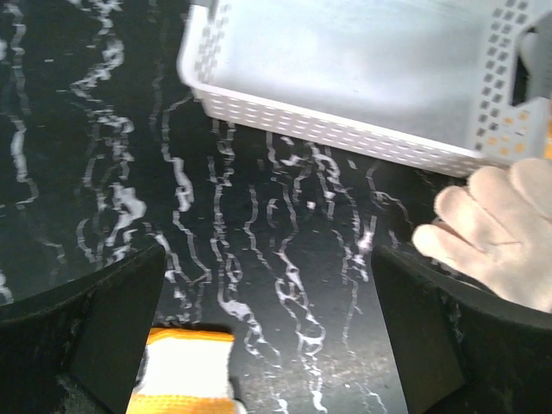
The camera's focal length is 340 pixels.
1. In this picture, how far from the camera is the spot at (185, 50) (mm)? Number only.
257
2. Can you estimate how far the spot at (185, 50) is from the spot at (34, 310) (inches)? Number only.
9.2
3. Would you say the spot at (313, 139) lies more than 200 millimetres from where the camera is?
yes
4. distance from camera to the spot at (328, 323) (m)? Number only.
0.325
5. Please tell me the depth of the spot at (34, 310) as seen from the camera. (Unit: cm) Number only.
7.5
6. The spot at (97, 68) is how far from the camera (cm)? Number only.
32.5
